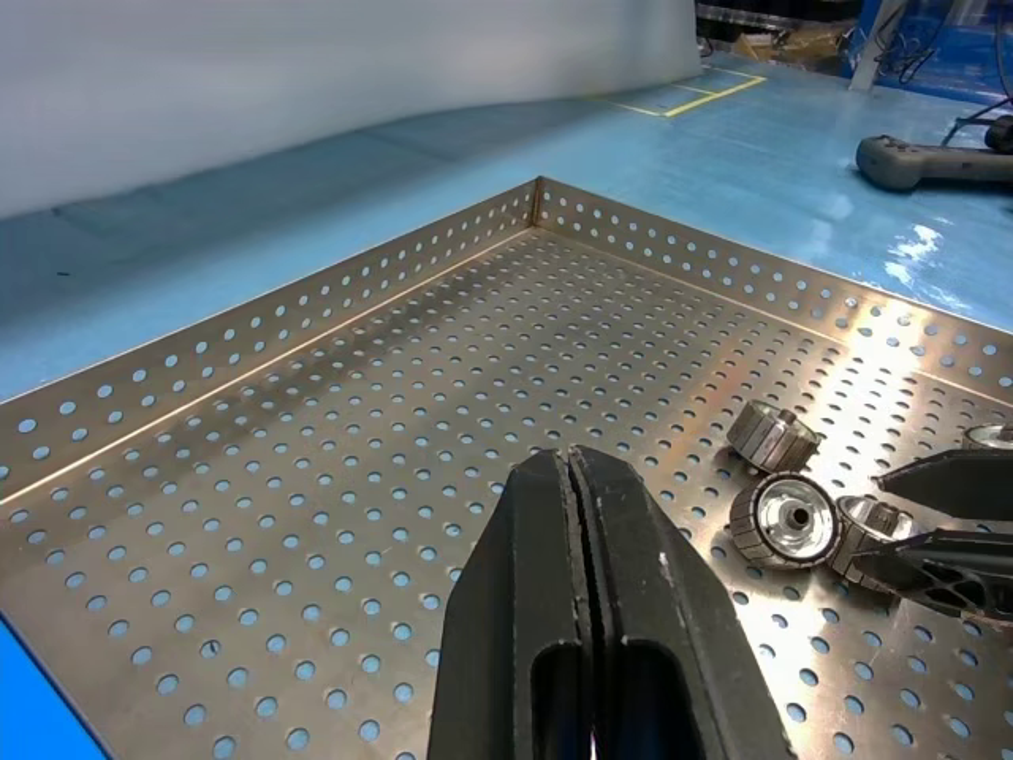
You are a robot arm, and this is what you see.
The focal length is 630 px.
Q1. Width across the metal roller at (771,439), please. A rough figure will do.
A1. Roughly 4 centimeters

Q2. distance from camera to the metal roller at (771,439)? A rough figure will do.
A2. Roughly 28 centimeters

